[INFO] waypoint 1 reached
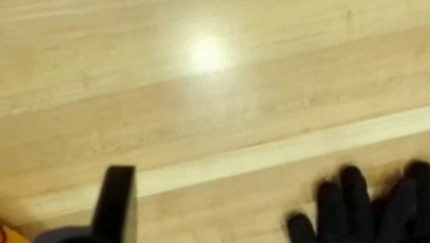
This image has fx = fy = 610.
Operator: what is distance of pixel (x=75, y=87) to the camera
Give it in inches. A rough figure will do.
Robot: It's about 17 inches away.
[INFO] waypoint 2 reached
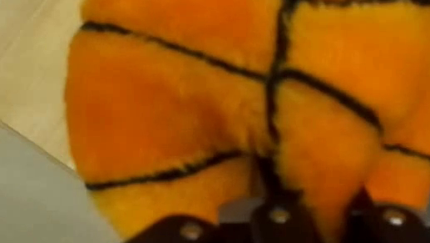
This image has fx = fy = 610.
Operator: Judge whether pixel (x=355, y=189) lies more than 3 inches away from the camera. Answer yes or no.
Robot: yes
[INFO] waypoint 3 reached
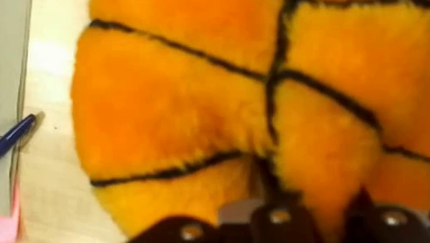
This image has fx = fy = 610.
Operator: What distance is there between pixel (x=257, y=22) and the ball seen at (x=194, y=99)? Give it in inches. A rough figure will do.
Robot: About 1 inch.
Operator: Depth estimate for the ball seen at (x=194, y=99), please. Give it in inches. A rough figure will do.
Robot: Maybe 6 inches.
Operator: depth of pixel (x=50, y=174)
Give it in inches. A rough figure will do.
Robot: The camera is 21 inches from pixel (x=50, y=174).
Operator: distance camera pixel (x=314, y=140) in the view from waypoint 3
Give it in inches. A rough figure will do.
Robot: That's 5 inches.
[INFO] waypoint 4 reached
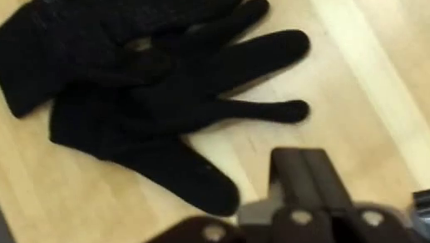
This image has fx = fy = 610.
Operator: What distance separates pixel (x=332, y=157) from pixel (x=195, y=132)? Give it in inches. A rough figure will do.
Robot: Roughly 4 inches in a straight line.
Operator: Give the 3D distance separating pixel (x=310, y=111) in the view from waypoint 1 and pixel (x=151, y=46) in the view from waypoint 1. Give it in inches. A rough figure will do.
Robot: Approximately 5 inches.
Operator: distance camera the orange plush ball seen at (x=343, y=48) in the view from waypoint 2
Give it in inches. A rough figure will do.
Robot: Maybe 5 inches.
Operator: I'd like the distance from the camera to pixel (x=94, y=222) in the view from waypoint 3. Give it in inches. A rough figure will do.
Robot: 21 inches from the camera.
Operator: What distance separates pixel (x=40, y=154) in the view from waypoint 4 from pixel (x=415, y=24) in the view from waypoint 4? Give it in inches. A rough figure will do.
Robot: ~12 inches
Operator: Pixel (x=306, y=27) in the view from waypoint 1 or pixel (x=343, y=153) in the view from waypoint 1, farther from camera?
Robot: Farther: pixel (x=343, y=153) in the view from waypoint 1
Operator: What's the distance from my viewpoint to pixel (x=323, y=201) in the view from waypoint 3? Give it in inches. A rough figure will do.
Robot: Depth: 5 inches.
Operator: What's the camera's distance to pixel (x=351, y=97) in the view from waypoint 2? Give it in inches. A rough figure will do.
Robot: Approximately 5 inches.
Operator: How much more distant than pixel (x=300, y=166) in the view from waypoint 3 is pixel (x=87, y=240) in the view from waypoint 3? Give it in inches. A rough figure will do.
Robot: 16 inches behind.
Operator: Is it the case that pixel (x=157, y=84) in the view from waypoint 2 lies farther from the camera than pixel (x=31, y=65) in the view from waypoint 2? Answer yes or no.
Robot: no
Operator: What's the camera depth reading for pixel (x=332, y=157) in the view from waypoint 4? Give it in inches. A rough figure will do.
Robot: Close to 17 inches.
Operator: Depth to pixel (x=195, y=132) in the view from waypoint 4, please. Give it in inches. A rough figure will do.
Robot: Approximately 18 inches.
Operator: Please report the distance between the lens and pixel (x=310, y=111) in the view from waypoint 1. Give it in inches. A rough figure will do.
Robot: I'd say 19 inches.
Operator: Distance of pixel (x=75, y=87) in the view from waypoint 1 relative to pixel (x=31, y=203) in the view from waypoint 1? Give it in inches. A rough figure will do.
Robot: About 4 inches.
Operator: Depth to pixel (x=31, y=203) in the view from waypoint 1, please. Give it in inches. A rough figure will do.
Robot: I'd say 18 inches.
